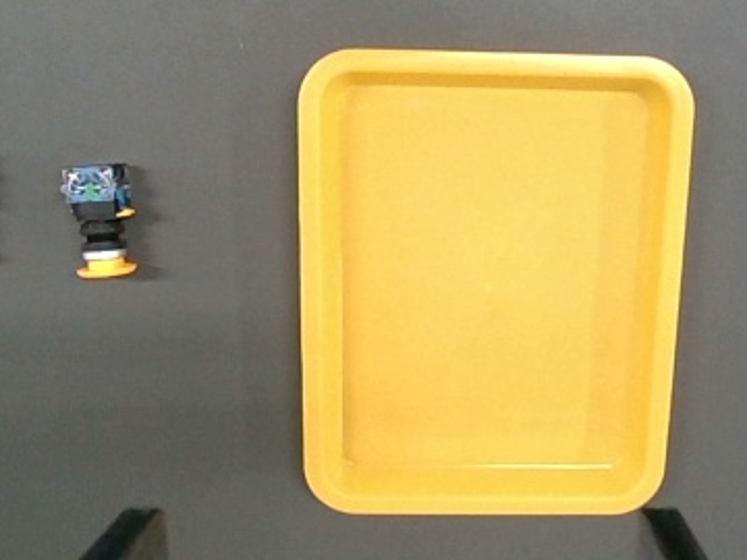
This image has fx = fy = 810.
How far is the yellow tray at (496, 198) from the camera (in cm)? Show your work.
Real size: about 33.2 cm
Edges: (488, 513), (496, 55)
Size in the image = sqrt((496 - 488)^2 + (513 - 55)^2) = 458 px
Distance = focal length * real size / size in the image = 810 * 33.2 / 458 = 58.7 cm
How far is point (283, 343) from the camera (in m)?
0.597
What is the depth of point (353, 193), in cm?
57.2
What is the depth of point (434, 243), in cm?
58.1
